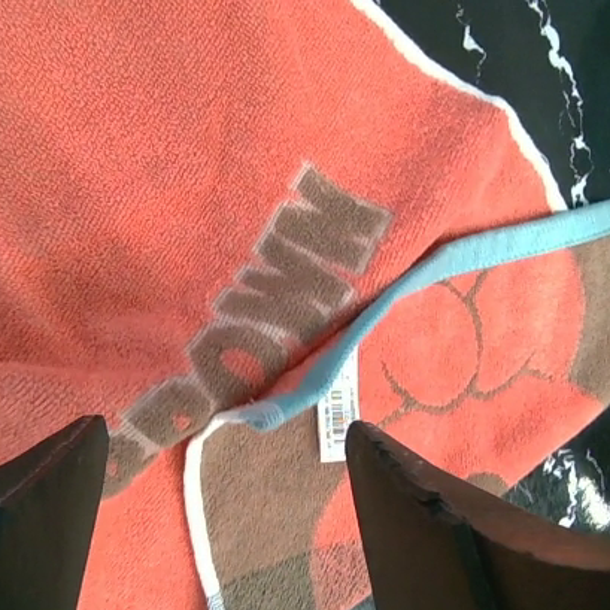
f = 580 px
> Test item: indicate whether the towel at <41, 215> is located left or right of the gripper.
left
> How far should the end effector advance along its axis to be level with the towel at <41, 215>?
6.8 centimetres
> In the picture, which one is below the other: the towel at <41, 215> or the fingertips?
the fingertips
